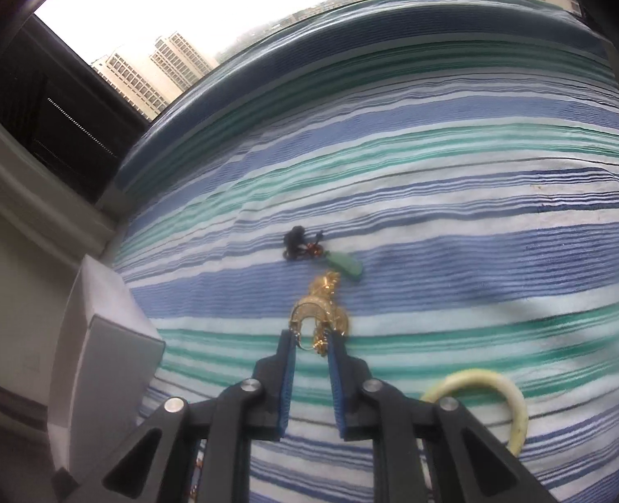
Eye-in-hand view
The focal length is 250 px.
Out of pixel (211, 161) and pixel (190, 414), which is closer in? pixel (190, 414)
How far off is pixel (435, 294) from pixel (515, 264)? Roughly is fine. approximately 0.06m
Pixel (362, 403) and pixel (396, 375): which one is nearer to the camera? pixel (362, 403)
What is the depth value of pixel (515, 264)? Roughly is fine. approximately 0.13m
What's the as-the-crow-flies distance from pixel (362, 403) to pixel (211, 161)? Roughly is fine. approximately 0.51m
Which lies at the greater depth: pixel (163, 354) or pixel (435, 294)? pixel (163, 354)
